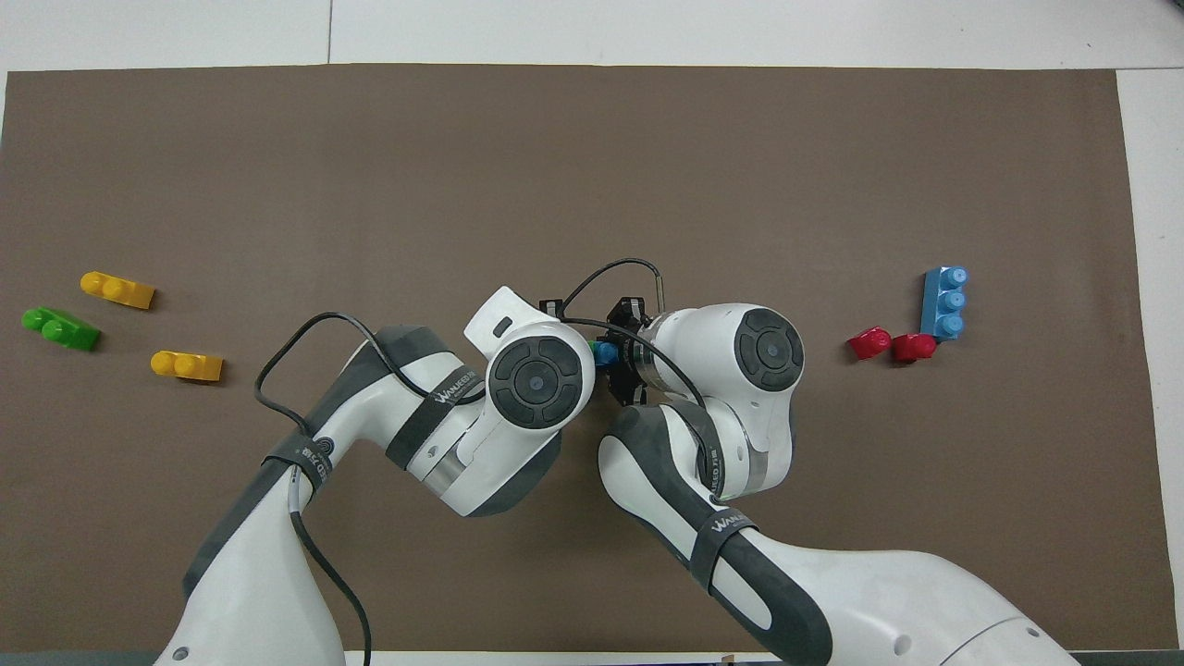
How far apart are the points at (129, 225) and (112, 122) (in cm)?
15.2
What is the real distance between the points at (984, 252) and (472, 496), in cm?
77.8
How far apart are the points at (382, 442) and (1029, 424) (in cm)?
82.3
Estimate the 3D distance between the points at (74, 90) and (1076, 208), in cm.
142.7
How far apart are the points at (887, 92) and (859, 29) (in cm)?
10.4
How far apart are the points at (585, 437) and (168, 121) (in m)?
0.731
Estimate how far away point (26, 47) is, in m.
0.915
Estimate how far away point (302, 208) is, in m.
0.877
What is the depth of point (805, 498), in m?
0.837
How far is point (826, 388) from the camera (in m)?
0.849
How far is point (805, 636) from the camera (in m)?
0.398
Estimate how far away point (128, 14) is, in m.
0.921
